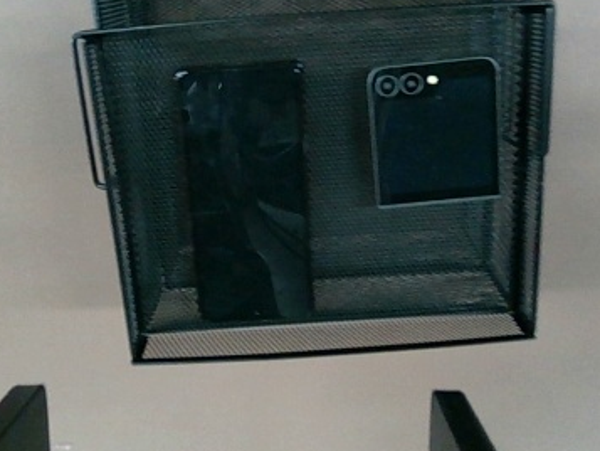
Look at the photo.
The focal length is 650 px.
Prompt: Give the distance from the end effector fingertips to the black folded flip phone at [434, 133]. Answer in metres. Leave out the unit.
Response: 0.235

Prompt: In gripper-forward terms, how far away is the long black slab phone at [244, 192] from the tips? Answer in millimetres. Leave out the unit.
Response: 217

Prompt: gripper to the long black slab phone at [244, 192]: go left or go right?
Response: left

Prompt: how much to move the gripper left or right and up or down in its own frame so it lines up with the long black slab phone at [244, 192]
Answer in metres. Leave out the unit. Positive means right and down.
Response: [-0.012, -0.021]

